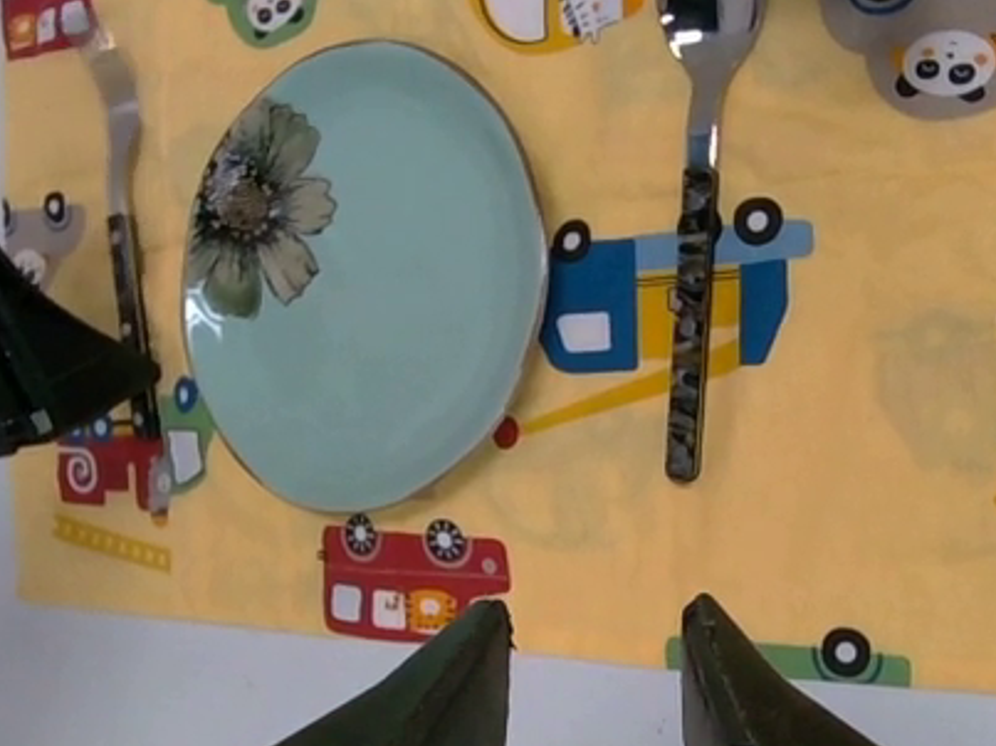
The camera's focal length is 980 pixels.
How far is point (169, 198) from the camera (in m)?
0.486
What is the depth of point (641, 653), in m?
0.381
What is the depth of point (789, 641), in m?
0.355
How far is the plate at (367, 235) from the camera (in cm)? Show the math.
Physical size: about 19.6 cm
Opposite edges: (364, 43), (364, 510)
Apparent size = 510 - 43 = 467 px
Depth = focal length * physical size / apparent size = 980 * 19.6 / 467 = 41.1 cm
